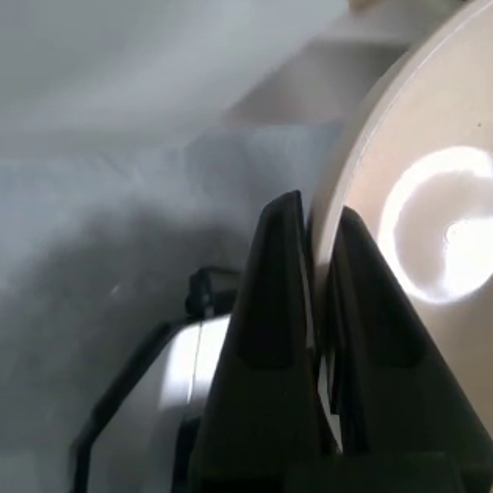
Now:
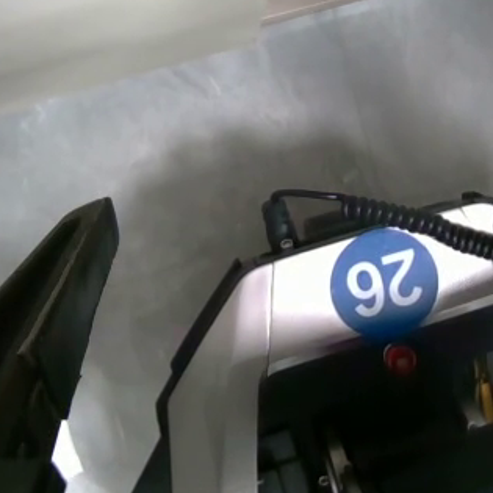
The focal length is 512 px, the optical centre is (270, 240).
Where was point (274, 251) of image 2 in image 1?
[196, 316]
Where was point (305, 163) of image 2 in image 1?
[205, 247]
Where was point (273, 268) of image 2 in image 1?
[200, 330]
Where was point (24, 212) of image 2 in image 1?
out of view
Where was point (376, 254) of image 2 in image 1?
hidden
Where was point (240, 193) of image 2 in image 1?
[146, 267]
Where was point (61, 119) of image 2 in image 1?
out of view
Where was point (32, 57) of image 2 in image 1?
[24, 131]
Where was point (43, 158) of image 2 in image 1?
out of view
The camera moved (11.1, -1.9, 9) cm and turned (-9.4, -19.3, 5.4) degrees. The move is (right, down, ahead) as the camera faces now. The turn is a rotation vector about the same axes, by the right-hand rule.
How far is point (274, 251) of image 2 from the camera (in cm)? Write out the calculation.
Same point in image 1: (196, 316)
Lens distortion: small
Corrected for the turn = (196, 316) rotated by (9.4, 19.3, -5.4) degrees = (374, 229)
Shift in x = 374 - 274 = 100 px
Pixels from centre = 374 - 270 = 104 px
Depth = (focal length · move right - pixels from centre · move ahead) / shift = (512 · 11.1 - 104 · 9) / 100 = (5683.2 - 936) / 100 = 4747.2 / 100 = 47.5 cm
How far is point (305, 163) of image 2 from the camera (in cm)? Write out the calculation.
Same point in image 1: (205, 247)
Lens distortion: small
Corrected for the turn = (205, 247) rotated by (9.4, 19.3, -5.4) degrees = (377, 159)
Shift in x = 377 - 305 = 72 px
Pixels from centre = 377 - 270 = 107 px
Depth = (focal length · move right - pixels from centre · move ahead) / shift = (512 · 11.1 - 107 · 9) / 72 = (5683.2 - 963) / 72 = 4720.2 / 72 = 65.6 cm
